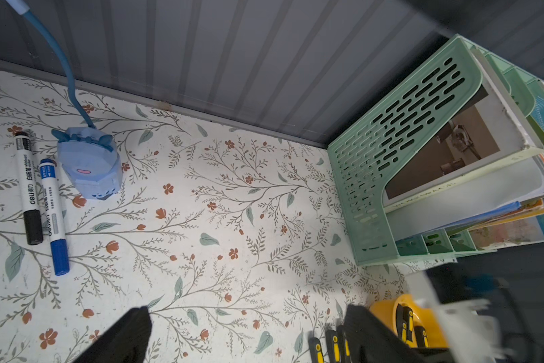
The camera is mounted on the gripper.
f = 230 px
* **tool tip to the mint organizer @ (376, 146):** 16.5 in
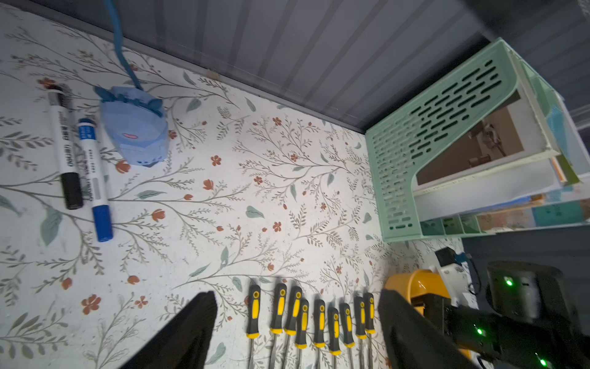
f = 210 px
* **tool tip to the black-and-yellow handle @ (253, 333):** 9.2 in
